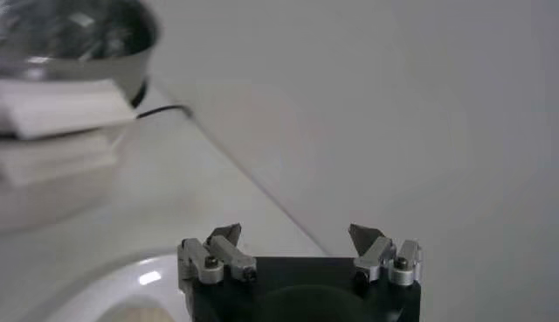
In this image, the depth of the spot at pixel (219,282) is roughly 14.1 cm.
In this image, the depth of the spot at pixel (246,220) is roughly 45.0 cm.
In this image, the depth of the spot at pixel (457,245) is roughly 38.7 cm.
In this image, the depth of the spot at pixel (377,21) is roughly 39.1 cm.
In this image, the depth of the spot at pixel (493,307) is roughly 37.4 cm.
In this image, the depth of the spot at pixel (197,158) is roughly 46.8 cm.
